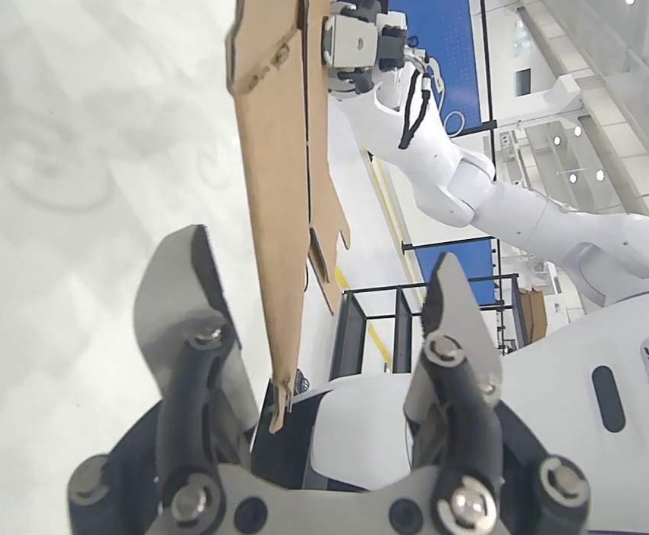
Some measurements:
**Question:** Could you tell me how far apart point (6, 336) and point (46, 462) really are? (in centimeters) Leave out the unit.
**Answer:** 8.7

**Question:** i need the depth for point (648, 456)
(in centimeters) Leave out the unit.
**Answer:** 31.3

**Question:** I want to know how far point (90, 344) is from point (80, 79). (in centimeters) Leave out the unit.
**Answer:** 21.0

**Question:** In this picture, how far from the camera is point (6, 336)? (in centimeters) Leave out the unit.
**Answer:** 22.0

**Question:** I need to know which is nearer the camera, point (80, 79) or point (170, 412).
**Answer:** point (170, 412)

